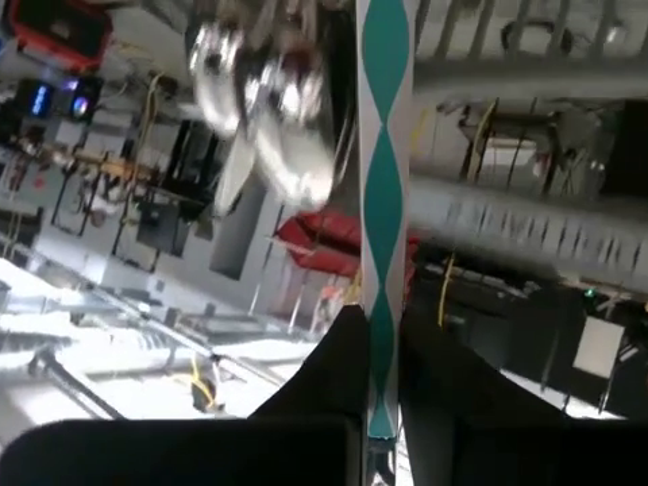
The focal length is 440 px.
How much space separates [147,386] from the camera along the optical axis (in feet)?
12.582

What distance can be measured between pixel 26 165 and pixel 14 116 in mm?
431

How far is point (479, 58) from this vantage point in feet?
0.388

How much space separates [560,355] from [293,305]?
2142 millimetres

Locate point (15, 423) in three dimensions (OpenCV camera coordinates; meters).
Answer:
(-2.198, 1.288, 3.199)

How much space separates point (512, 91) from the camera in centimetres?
11.2

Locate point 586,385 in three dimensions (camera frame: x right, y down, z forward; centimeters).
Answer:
(133.4, 72.4, 212.7)

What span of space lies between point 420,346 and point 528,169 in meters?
2.813

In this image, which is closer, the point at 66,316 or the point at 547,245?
the point at 547,245

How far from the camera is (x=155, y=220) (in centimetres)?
369.6

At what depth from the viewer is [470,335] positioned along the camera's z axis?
2.437 meters

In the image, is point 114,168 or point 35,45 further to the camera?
point 114,168

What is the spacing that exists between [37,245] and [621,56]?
5066 mm

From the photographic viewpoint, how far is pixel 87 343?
398.3 centimetres

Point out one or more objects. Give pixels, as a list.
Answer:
- basket (521, 27)

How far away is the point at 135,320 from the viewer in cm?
417.6

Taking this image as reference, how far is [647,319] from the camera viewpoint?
2.026m

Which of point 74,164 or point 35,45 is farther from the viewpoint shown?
point 74,164
